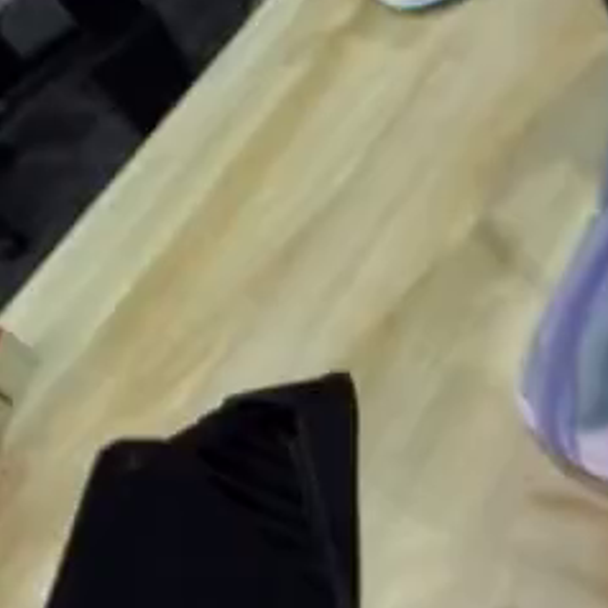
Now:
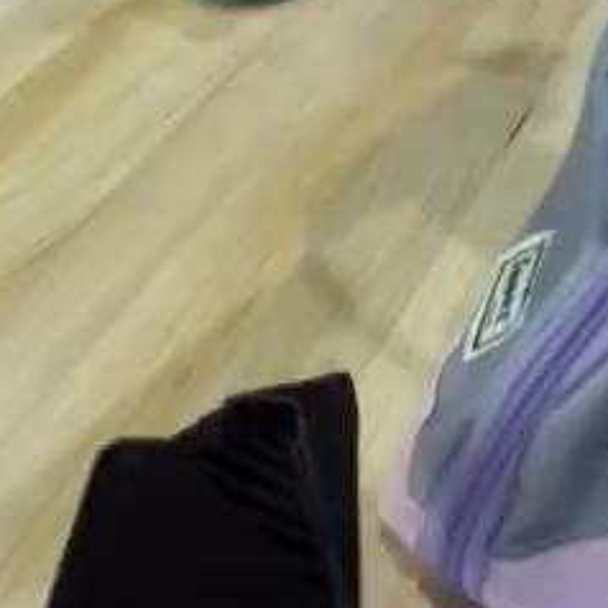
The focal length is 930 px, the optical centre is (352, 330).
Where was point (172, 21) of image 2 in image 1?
[379, 36]
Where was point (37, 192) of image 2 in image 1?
[289, 197]
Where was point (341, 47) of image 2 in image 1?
[512, 30]
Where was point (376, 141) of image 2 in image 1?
[537, 112]
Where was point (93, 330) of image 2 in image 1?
[331, 296]
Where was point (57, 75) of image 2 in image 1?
[299, 98]
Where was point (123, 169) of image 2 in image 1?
[348, 169]
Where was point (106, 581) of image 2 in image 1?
on the gripper
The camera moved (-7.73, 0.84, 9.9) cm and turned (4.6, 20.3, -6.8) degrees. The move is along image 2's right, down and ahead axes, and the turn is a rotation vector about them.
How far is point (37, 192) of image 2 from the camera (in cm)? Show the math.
Same point in image 1: (289, 197)
Lens distortion: small
With the camera's turn undone = (289, 197) rotated by (-4.6, -20.3, 6.8) degrees = (-49, 237)
Disparity in x = -49 - 37 = -86 px
Pixels from centre = -49 - 352 = -401 px
Depth = (focal length × move right - pixels from centre × move ahead) / disparity = (930 × (-7.73) - (-401) × 9.9) / (-86) = (-7188.9 - (-3969.9)) / (-86) = -3219 / (-86) = 37.4 cm
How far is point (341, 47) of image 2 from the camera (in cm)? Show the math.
Same point in image 1: (512, 30)
Lens distortion: small
With the camera's turn undone = (512, 30) rotated by (-4.6, -20.3, 6.8) degrees = (209, 113)
Disparity in x = 209 - 341 = -132 px
Pixels from centre = 209 - 352 = -143 px
Depth = (focal length × move right - pixels from centre × move ahead) / disparity = (930 × (-7.73) - (-143) × 9.9) / (-132) = (-7188.9 - (-1415.7)) / (-132) = -5773.2 / (-132) = 43.7 cm
